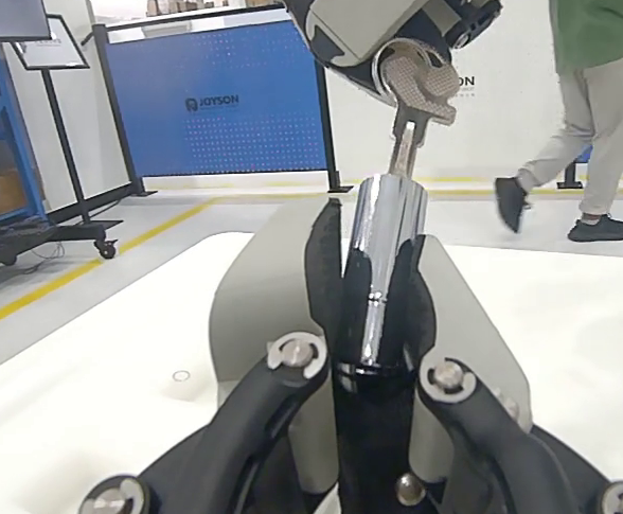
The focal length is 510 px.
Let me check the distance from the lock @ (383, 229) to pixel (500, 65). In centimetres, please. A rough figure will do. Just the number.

304

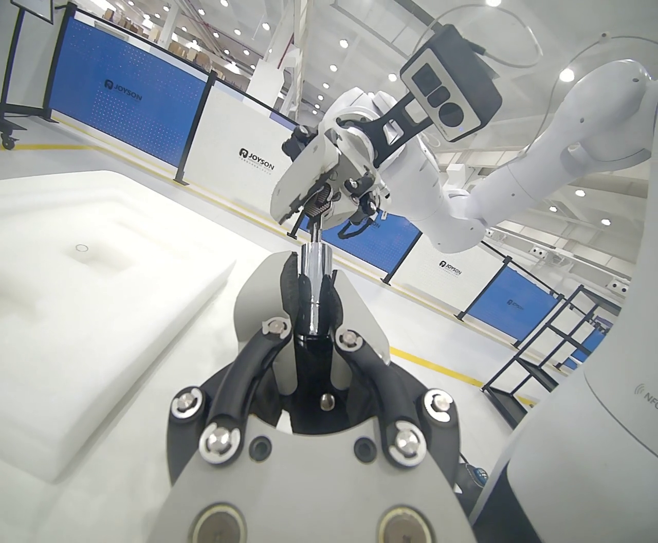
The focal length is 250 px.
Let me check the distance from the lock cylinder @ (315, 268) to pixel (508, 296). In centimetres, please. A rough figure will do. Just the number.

481

